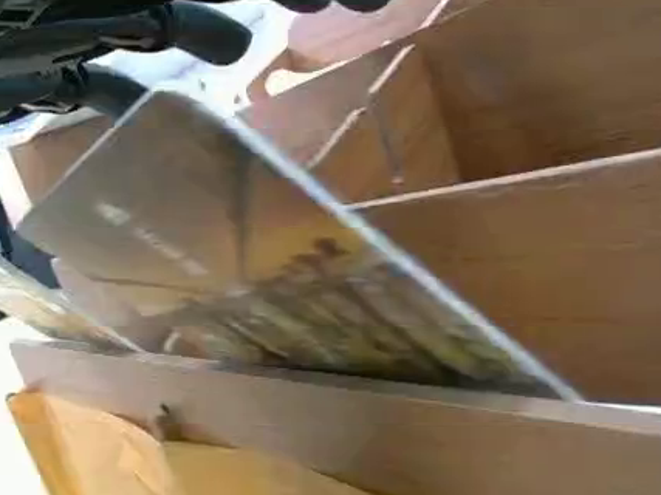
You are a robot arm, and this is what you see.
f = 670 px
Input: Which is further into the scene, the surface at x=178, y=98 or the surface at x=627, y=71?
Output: The surface at x=627, y=71.
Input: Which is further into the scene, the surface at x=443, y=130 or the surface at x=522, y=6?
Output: The surface at x=443, y=130.
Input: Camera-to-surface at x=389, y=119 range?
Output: 0.166 m.
